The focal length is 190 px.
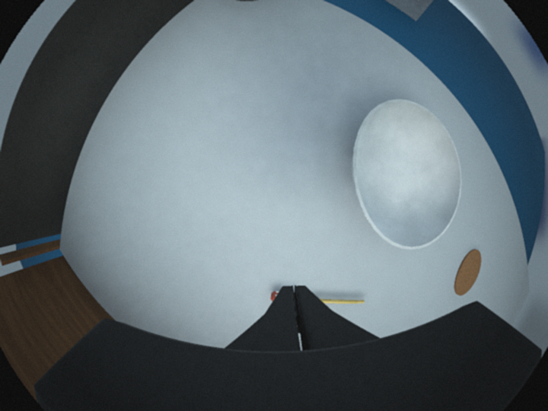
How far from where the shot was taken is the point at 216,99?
0.664 feet

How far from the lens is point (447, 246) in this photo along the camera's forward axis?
0.680ft

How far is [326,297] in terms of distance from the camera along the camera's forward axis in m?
0.215

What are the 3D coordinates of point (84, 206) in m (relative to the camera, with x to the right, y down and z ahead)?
(-0.331, 0.002, 0.217)

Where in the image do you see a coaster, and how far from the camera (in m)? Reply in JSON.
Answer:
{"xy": [467, 272], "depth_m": 0.205}

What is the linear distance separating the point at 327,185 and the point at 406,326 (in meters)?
0.273

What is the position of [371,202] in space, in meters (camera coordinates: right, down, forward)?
(0.107, -0.003, 0.194)

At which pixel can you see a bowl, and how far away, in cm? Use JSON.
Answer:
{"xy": [406, 173], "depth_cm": 19.9}

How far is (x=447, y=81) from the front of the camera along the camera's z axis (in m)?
0.968

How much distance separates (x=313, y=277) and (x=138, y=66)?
1.357ft

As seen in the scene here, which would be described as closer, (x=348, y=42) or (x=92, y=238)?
(x=348, y=42)

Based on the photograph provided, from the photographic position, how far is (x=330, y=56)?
195 millimetres

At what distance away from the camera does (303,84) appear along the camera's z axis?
199mm

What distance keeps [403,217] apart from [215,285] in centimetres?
24.7

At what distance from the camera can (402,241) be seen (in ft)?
0.565

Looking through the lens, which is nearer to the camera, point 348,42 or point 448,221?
point 448,221

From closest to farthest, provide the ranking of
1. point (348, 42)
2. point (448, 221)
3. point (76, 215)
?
1. point (448, 221)
2. point (348, 42)
3. point (76, 215)

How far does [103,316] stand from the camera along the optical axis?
23.8 centimetres

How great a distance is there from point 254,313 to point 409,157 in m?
0.281
